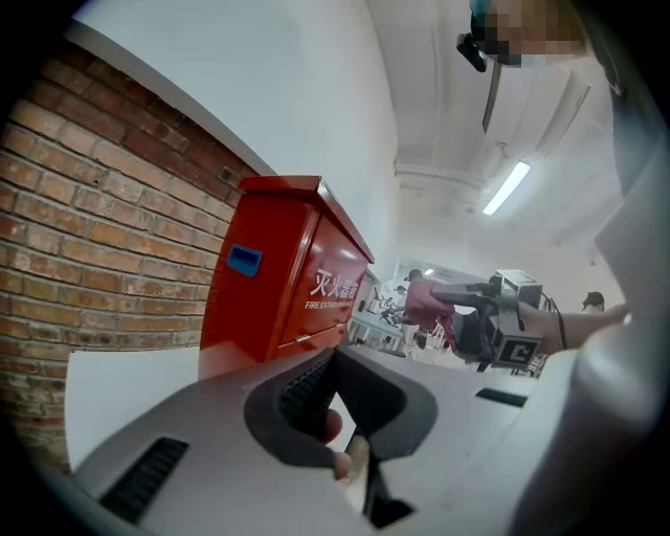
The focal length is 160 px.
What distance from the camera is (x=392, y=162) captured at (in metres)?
1.677

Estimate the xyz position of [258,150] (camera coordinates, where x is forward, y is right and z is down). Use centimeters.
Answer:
(36.2, -21.3, -33.6)

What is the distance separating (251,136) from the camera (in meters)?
0.327

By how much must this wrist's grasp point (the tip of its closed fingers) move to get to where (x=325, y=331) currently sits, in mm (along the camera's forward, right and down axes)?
(214, -26, 81)

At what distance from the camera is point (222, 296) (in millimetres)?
225

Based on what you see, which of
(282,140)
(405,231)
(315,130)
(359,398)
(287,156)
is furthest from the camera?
(405,231)

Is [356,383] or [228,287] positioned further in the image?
[228,287]

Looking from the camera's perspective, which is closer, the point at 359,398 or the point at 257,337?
the point at 359,398

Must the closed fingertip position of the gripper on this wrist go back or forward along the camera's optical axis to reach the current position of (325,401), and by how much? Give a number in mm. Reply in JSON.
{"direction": "back", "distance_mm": 22}

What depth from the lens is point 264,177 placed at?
0.706ft

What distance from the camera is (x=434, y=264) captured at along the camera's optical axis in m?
3.071

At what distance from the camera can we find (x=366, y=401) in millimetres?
72

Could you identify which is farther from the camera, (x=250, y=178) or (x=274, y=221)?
(x=250, y=178)

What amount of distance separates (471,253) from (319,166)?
3.619m

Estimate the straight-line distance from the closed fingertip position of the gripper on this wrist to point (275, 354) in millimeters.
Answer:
135

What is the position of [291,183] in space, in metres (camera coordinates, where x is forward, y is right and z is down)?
(0.184, -0.053, -0.108)

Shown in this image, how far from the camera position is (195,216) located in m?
0.379

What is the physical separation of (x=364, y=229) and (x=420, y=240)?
91.03 inches

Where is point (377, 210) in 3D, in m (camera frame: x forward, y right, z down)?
(1.560, 0.457, -0.599)

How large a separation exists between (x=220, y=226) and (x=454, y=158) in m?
2.688

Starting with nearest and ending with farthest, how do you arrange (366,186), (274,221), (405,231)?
(274,221) < (366,186) < (405,231)

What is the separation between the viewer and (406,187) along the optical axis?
245.2cm

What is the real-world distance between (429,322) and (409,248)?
3384 mm

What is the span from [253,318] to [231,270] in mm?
90

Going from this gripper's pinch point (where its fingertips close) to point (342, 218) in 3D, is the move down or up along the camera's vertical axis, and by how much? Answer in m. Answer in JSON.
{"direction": "up", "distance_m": 0.131}

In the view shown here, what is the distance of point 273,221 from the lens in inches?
8.08

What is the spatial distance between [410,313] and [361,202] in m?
1.077
